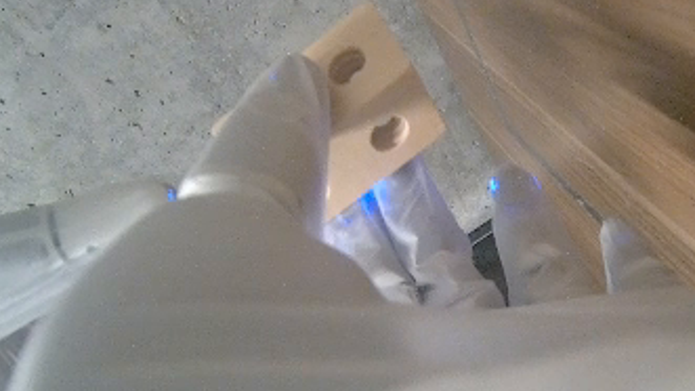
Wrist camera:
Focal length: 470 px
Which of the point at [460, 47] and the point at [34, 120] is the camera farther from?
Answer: The point at [34, 120].
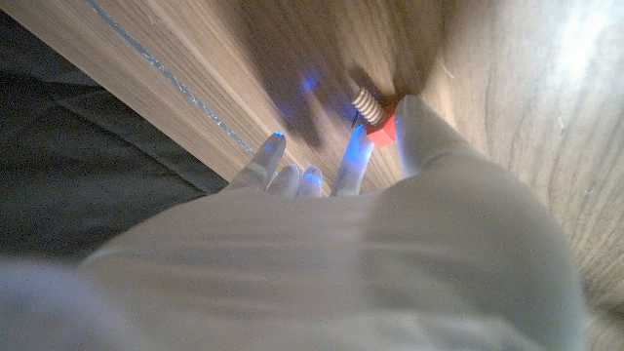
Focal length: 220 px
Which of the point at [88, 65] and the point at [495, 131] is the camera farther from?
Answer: The point at [88, 65].
